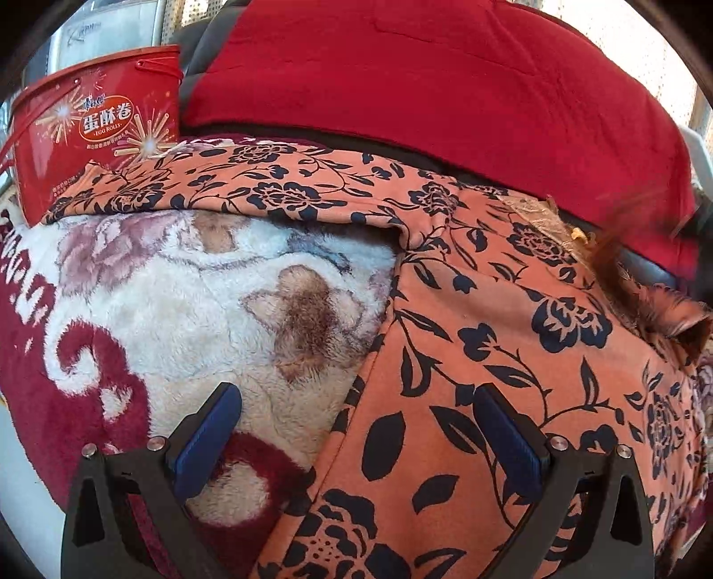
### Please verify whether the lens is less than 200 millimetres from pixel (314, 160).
No

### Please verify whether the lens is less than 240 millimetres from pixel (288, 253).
Yes

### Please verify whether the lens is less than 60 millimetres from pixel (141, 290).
No

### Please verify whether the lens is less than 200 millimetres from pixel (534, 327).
Yes

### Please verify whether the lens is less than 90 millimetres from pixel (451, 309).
No

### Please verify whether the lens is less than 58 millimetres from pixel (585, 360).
No

